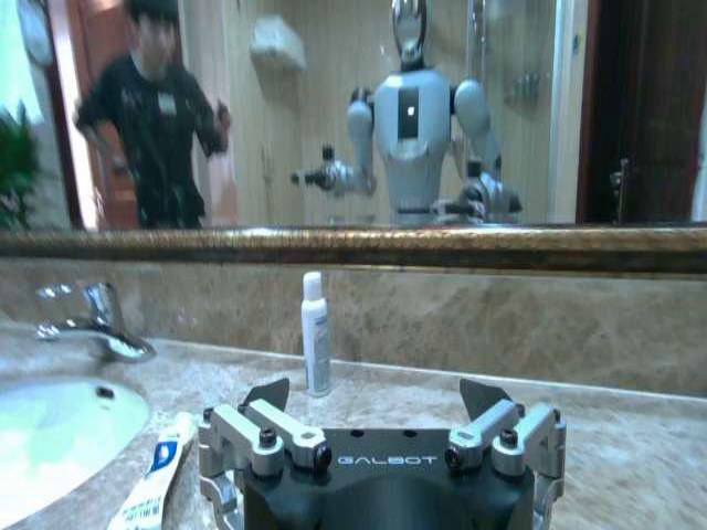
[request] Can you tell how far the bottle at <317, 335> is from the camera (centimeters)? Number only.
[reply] 52
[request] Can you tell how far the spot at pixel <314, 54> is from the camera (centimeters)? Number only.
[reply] 272
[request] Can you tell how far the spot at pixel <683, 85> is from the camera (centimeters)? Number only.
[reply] 95
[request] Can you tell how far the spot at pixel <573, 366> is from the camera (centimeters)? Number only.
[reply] 51
